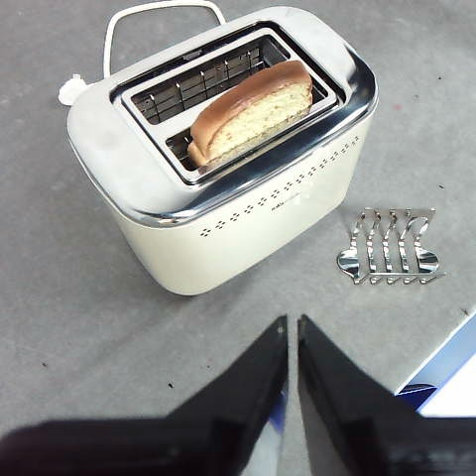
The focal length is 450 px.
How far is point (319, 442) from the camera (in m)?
0.094
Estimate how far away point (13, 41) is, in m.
0.630
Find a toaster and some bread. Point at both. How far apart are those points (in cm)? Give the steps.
Toaster: at (198, 225), depth ≈ 33.7 cm
Bread: at (271, 98), depth ≈ 32.3 cm
Gap across the image ≈ 10.6 cm
Depth gap = 33.7 − 32.3 = 1.4 cm
Straight-line distance = √(gap across the image² + depth gap²) = √(10.6² + 1.4²) = 10.7 cm
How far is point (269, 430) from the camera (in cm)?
9.5
